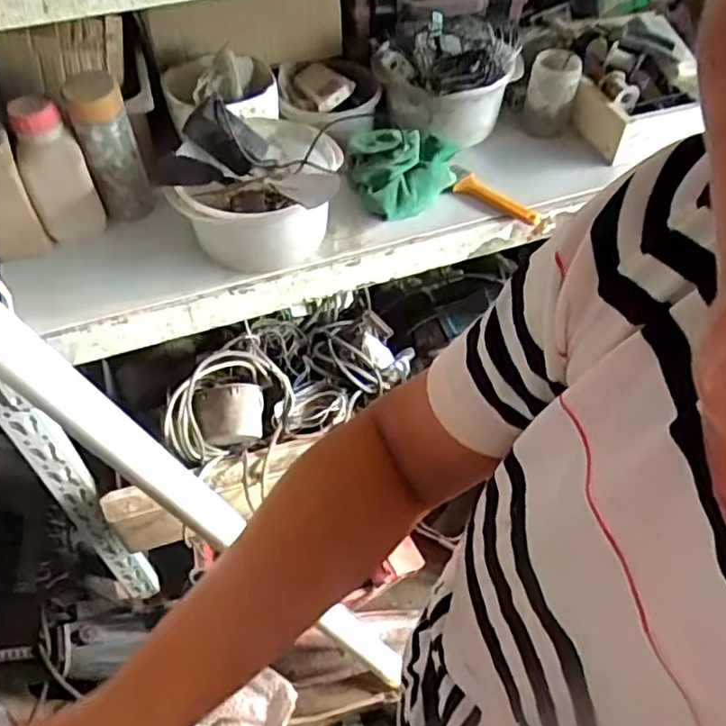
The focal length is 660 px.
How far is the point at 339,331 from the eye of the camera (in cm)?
101.9

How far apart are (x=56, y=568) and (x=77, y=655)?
0.155m

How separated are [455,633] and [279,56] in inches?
29.36

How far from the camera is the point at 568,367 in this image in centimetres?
28.8

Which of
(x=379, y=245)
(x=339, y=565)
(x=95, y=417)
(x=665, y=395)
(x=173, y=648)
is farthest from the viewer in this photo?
(x=379, y=245)

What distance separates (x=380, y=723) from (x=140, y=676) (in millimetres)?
1041

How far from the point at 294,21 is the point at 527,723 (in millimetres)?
795

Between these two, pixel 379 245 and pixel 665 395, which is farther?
pixel 379 245

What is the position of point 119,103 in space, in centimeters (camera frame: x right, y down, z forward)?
(-26.1, -27.8, 70.6)

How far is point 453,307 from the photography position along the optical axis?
107.2 centimetres

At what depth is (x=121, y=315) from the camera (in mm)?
719

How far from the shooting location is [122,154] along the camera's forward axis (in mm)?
750

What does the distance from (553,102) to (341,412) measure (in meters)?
0.518

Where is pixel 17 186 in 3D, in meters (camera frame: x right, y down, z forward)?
(-0.366, -0.187, 0.699)

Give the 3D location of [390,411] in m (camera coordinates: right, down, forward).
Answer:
(0.017, 0.030, 0.407)

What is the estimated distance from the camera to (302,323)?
1030mm

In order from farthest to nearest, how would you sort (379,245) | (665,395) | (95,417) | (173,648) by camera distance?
(379,245) → (95,417) → (173,648) → (665,395)

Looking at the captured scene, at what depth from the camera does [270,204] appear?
82.7cm

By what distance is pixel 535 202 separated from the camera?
0.844 m

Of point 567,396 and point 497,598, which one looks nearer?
point 567,396

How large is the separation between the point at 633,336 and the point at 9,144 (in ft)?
2.123

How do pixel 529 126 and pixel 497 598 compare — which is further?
pixel 529 126

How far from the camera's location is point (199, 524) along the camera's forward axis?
0.816 meters
